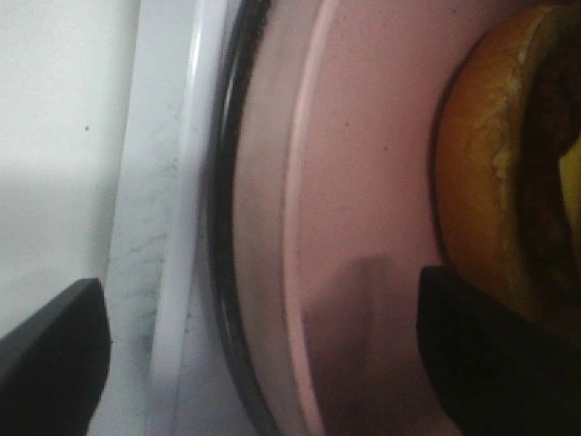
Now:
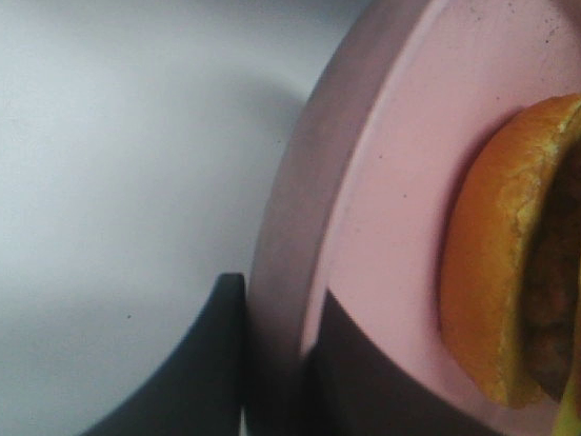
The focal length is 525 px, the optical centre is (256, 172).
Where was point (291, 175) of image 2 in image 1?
moved
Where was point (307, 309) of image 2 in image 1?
moved
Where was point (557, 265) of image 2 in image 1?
moved
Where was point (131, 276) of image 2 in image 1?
out of view
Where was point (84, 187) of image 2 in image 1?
out of view
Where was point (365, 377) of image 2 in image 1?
on the gripper
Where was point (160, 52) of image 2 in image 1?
out of view
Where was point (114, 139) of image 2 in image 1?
out of view
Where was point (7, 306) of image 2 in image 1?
out of view
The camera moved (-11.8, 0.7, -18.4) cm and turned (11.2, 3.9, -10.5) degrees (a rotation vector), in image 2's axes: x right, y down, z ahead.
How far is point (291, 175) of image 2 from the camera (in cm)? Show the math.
In image 1: it moved, so can't triangulate
Depth ~ 9.3 cm
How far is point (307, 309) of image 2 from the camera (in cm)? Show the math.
In image 1: it moved, so can't triangulate
Depth ~ 8.2 cm
